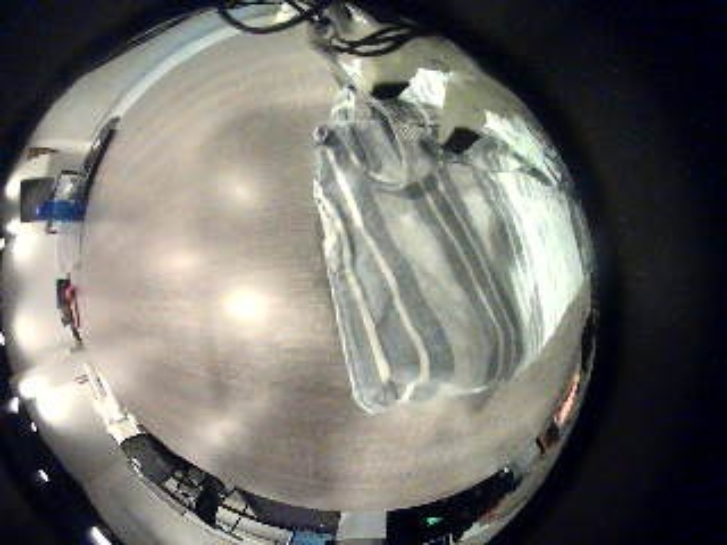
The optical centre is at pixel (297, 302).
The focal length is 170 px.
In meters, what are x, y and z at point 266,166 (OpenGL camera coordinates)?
(-0.020, 0.093, -0.096)

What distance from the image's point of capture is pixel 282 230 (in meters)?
0.099

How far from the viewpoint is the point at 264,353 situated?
11.4cm

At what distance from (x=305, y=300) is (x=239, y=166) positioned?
0.362ft

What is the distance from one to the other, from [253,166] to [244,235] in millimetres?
52

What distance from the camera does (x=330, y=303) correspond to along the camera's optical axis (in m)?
0.097

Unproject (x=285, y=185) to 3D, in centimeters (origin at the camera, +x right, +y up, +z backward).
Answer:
(-0.7, 7.5, -9.5)

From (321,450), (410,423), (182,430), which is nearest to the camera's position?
(410,423)

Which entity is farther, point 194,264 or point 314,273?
point 194,264

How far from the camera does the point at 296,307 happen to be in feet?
0.337

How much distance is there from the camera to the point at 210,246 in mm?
116

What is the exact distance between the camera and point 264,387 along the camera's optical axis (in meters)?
0.119

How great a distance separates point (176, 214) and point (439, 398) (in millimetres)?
260

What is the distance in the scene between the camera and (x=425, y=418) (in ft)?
0.294

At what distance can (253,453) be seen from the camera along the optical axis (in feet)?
0.453

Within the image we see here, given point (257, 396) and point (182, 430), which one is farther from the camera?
point (182, 430)

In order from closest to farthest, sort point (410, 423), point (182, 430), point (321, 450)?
point (410, 423)
point (321, 450)
point (182, 430)

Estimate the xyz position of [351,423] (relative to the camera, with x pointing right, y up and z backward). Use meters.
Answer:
(0.041, -0.089, -0.105)

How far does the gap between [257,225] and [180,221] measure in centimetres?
8.1

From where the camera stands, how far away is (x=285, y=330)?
10.8 cm

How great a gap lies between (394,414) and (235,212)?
182 mm

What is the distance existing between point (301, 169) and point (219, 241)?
0.246ft

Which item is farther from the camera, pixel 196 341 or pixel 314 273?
pixel 196 341
